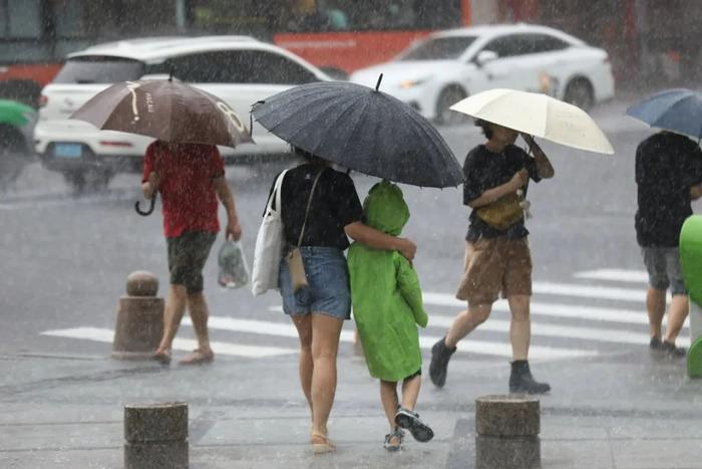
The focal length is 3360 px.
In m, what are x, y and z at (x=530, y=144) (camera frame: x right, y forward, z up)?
(1.07, 20.19, 0.54)

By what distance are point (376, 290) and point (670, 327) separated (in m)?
6.82

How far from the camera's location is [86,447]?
17344 millimetres

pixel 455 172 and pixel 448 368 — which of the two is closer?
pixel 455 172

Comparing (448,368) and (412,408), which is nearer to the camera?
(412,408)

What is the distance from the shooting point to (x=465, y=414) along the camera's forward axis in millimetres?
19359

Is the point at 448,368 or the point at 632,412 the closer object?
the point at 632,412

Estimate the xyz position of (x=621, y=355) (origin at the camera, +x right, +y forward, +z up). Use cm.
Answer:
(196, 2436, -87)

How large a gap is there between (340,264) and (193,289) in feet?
20.4

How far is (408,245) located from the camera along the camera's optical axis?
16.7 meters

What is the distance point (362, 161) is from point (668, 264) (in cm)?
729

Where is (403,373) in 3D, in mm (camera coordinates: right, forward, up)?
(264, 16875, -694)

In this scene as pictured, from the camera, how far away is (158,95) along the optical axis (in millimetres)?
21578

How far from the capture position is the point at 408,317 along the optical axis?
17.0 m

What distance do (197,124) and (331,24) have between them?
37779 millimetres

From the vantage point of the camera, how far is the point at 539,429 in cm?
1558

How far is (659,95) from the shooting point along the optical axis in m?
22.9

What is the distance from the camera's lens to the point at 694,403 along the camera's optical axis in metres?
19.6

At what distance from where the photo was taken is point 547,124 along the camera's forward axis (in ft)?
62.8

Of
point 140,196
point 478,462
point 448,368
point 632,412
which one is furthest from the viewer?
point 140,196

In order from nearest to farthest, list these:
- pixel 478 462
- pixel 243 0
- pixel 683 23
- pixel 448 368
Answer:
pixel 478 462 < pixel 448 368 < pixel 243 0 < pixel 683 23

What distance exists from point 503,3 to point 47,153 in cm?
2276

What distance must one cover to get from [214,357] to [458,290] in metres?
3.85
